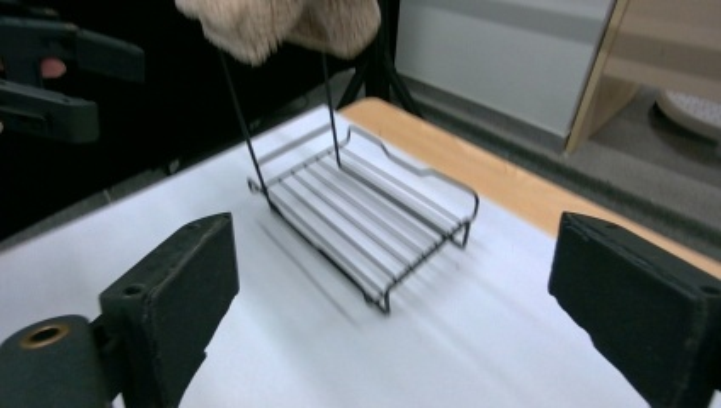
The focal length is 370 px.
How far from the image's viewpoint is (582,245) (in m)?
0.087

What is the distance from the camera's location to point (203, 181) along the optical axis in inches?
19.18

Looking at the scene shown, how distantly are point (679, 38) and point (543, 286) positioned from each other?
44.71 inches

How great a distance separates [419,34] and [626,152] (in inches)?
38.06

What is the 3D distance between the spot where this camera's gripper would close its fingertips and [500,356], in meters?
0.233

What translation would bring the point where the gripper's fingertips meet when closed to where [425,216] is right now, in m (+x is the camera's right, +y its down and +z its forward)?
(0.064, 0.008, 0.295)

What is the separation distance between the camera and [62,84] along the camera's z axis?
1.112 metres

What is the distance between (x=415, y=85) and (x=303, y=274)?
1620mm

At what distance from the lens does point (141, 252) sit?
0.403m

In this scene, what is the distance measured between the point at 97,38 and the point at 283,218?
234 mm

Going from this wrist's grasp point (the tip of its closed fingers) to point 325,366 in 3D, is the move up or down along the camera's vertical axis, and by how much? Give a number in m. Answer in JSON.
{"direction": "down", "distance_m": 0.123}

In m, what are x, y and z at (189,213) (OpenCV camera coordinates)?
(-0.204, 0.011, 0.443)

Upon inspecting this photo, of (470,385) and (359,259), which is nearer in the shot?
(470,385)

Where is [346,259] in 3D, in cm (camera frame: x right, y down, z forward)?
(-1.4, 5.6, 37.3)

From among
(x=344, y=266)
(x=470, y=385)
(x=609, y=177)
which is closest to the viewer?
(x=470, y=385)

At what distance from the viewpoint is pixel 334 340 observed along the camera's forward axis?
310 mm

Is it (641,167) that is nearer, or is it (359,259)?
(359,259)

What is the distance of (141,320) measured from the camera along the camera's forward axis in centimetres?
6.1

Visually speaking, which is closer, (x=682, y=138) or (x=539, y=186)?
(x=539, y=186)

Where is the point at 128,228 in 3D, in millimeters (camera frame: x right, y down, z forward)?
(-272, 29, 432)

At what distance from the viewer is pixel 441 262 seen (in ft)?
1.178

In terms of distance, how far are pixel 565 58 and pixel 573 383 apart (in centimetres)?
126.5

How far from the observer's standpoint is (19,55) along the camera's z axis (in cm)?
22.4

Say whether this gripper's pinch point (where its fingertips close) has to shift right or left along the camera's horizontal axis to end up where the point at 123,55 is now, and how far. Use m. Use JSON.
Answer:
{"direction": "left", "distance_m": 0.173}

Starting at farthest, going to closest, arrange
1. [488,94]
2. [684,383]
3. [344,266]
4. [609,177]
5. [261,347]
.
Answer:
[488,94] → [609,177] → [344,266] → [261,347] → [684,383]

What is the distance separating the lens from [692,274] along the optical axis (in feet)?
0.219

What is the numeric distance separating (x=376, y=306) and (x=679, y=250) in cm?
30.4
